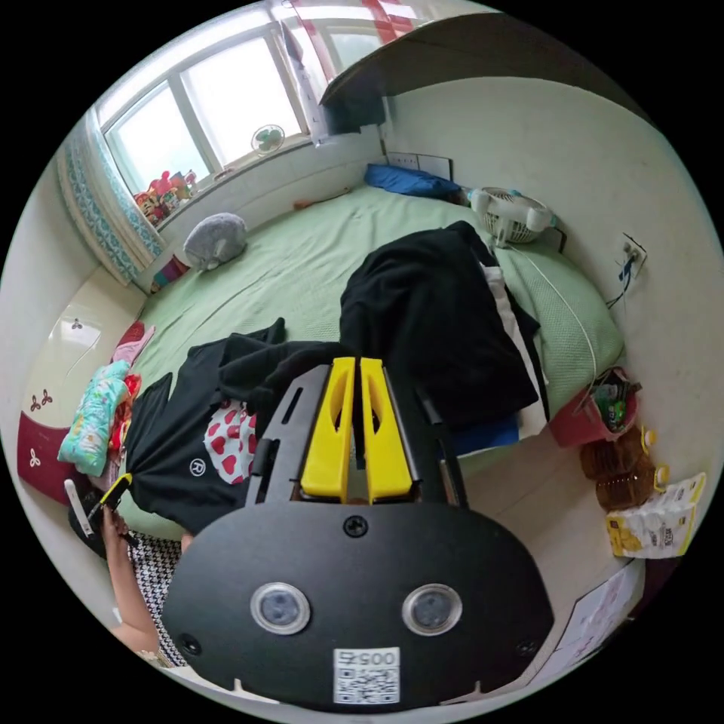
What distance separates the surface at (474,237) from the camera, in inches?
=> 9.8 in
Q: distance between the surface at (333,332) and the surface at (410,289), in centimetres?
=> 21.6 cm
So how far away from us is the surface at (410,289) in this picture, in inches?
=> 10.4 in
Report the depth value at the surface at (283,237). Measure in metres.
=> 0.891 m
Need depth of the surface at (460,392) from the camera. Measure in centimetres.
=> 21.7 cm
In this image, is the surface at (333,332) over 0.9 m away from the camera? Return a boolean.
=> false
